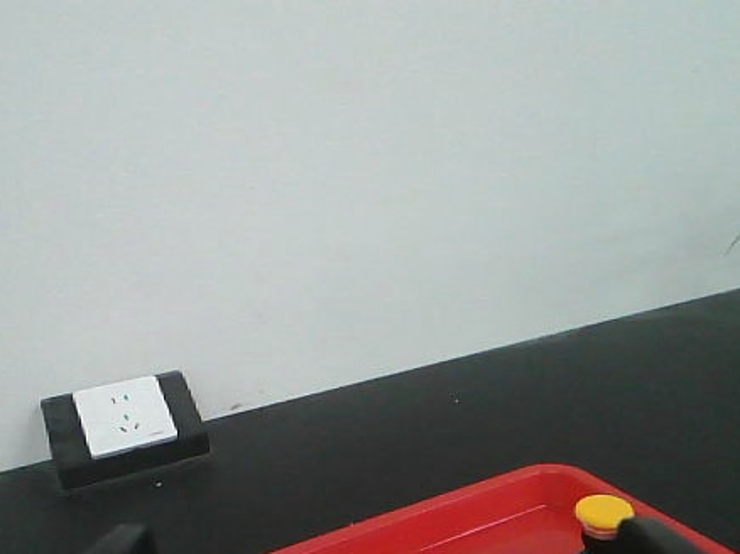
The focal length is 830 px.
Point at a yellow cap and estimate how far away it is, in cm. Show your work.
Location: (600, 514)
Edge pixels: (575, 513), (632, 513)
Size in the image = 632 - 575 = 57 px
Real size ≈ 3.8 cm
Distance from the camera = focal length · real size / size in the image = 830 · 3.8 / 57 = 55.3 cm
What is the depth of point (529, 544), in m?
0.672
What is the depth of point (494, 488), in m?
0.703
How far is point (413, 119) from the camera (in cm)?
98.5
